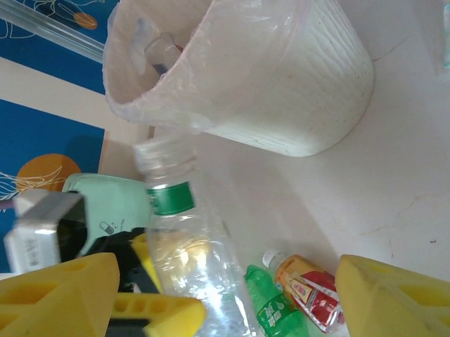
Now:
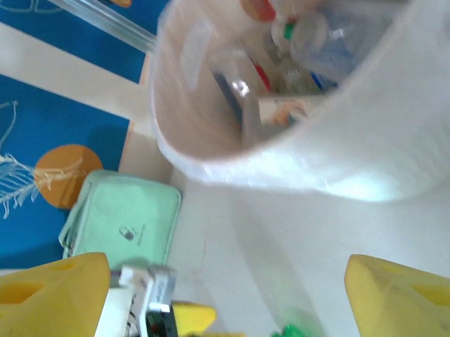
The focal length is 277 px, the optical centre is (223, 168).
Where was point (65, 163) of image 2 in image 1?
[45, 171]
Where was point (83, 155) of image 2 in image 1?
[62, 163]
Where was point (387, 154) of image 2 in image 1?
[263, 79]
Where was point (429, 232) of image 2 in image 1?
[346, 168]
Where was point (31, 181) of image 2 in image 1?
[14, 189]
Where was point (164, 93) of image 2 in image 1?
[115, 73]
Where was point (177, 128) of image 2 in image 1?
[126, 97]
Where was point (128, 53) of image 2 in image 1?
[98, 70]
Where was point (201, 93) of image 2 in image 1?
[148, 76]
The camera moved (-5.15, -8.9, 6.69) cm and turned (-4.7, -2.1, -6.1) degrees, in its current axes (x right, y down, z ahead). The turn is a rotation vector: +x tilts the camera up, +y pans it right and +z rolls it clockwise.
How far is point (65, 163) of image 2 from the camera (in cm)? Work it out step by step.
Same point in image 1: (45, 171)
Lens distortion: small
Without the rotation = (45, 171) rotated by (4.7, 2.1, 6.1) degrees = (60, 130)
Shift in y = 130 - 163 = -33 px
Pixels from centre = 130 - 168 = -38 px
Depth = (focal length * move down - pixels from centre * move ahead) / shift = (277 * (-8.9) - (-38) * 6.69) / (-33) = (-2465.3 - (-254.22)) / (-33) = -2211.08 / (-33) = 67.0 cm
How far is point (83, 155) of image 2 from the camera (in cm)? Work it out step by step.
Same point in image 1: (62, 163)
Lens distortion: small
Without the rotation = (62, 163) rotated by (4.7, 2.1, 6.1) degrees = (77, 124)
Shift in y = 124 - 155 = -31 px
Pixels from centre = 124 - 168 = -44 px
Depth = (focal length * move down - pixels from centre * move ahead) / shift = (277 * (-8.9) - (-44) * 6.69) / (-31) = (-2465.3 - (-294.36)) / (-31) = -2170.94 / (-31) = 70.0 cm
